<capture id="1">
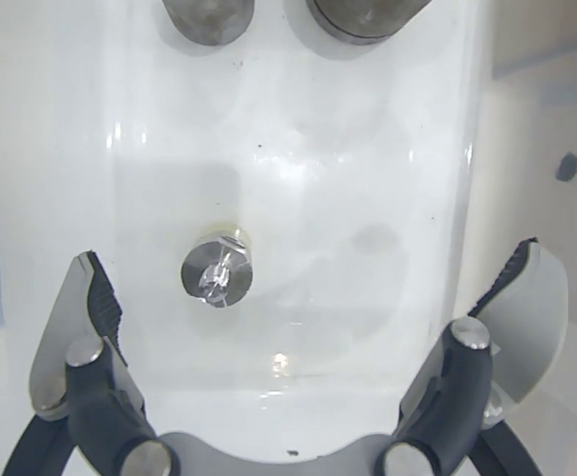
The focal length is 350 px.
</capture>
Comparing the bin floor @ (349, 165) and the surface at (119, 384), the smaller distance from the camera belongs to the surface at (119, 384).
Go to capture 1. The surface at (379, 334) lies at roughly 18.6 centimetres from the camera.
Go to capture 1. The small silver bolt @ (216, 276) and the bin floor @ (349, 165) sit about 8.6 centimetres from each other.
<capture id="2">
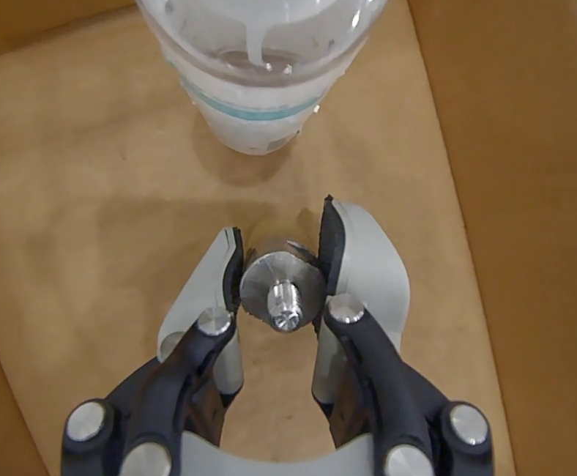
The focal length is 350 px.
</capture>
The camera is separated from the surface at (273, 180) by 14.2 centimetres.
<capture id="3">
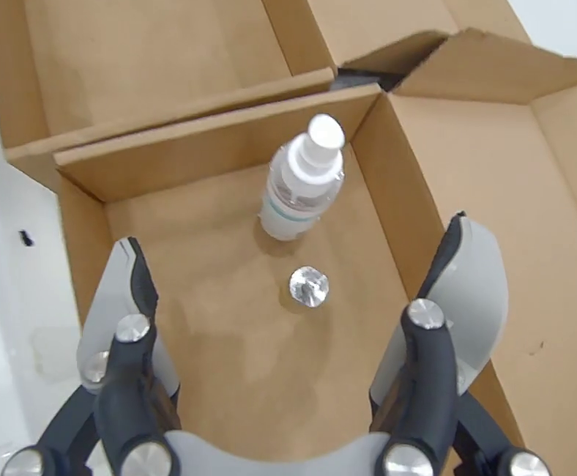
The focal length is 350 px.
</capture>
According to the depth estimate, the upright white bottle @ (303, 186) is 16.5 centimetres from the camera.
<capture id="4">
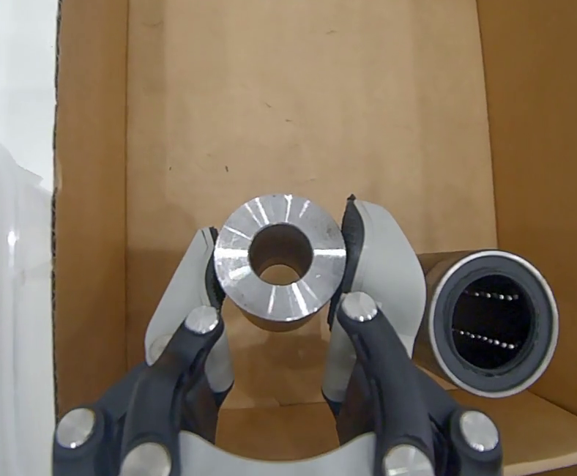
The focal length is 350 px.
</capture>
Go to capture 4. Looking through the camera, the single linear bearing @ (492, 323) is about 13.6 centimetres away.
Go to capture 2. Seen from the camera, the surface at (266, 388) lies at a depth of 15.1 centimetres.
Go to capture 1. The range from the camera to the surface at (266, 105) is 15.8 centimetres.
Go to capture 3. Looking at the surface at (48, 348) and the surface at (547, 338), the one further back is the surface at (547, 338).
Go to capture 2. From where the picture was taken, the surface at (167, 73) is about 13.4 centimetres away.
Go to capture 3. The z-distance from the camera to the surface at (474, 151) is 25.8 centimetres.
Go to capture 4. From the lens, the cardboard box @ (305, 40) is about 18.8 centimetres away.
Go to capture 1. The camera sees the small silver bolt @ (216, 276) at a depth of 11.8 centimetres.
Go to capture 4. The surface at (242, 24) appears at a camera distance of 18.4 centimetres.
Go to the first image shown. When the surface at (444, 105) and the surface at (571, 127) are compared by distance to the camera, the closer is the surface at (571, 127).
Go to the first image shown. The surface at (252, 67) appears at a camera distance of 15.4 centimetres.
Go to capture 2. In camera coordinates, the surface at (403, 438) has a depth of 6.2 centimetres.
